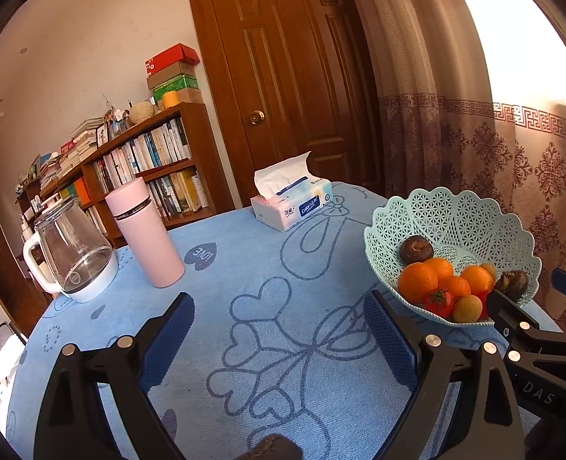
Which one is more in the foreground, the point at (462, 280) or the bookshelf at pixel (144, 164)? Reply in plain English. -> The closer one is the point at (462, 280).
Can you tell how much farther the camera is from the point at (354, 273) than from the point at (290, 376)? I need it in cm. Reply in plain English. -> By about 9.3cm.
How far apart are the point at (257, 176) and the wooden door at pixel (291, 90) in real space, point to point? I need it in cm. Reply in plain English. -> 84.9cm or so.
How much farther than the point at (389, 121) is the point at (294, 108) from the camera? I need it in cm. Reply in plain English. -> Around 23.9cm, I think.
Which is the more faraway one, the point at (257, 176) or the wooden door at pixel (291, 90)? Reply in plain English. -> The wooden door at pixel (291, 90) lies farther out.
